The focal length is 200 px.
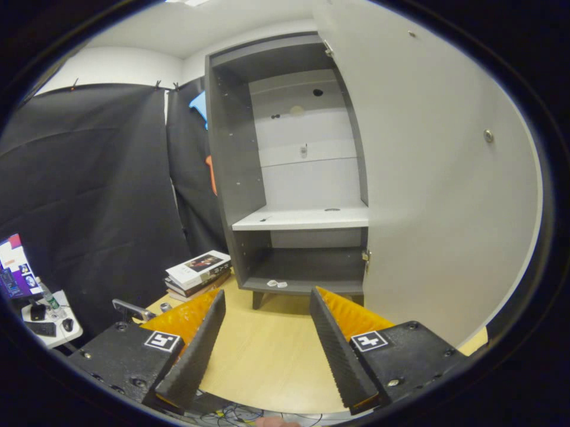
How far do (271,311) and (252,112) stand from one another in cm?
78.8

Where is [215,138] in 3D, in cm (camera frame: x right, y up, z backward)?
(-16.0, 20.5, -40.3)

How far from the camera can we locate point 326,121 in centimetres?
61.6

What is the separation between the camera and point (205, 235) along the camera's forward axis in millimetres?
1077

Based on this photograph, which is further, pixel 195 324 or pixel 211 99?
pixel 211 99

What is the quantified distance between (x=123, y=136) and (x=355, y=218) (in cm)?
123.5

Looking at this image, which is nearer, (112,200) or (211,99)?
(211,99)

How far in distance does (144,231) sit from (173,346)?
1.025 m

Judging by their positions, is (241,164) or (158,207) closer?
(241,164)

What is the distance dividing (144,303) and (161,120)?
1240 millimetres

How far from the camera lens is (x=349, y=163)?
2.070ft

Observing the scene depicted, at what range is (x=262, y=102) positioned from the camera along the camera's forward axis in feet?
2.098

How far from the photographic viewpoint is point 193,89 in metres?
0.902

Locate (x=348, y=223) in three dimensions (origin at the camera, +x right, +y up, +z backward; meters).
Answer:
(0.129, -0.023, -0.371)

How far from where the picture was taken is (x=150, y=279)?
2.611 feet

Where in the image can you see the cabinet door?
(437, 196)

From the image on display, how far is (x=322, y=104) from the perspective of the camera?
1.985ft

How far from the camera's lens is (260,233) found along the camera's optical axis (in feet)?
1.994
